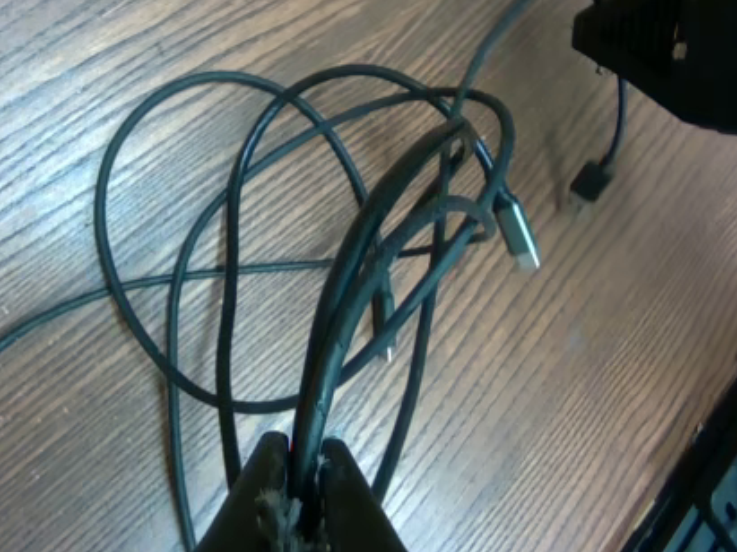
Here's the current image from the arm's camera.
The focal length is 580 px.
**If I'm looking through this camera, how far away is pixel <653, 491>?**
Around 35.2 centimeters.

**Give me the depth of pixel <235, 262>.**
Around 23.9 centimeters.

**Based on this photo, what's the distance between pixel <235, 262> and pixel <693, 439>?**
Around 29.9 centimeters.

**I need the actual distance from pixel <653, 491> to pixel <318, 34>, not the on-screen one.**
Around 31.2 centimeters.

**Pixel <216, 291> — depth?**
Around 23.7 centimeters.

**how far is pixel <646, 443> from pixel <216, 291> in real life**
Around 26.4 centimeters.

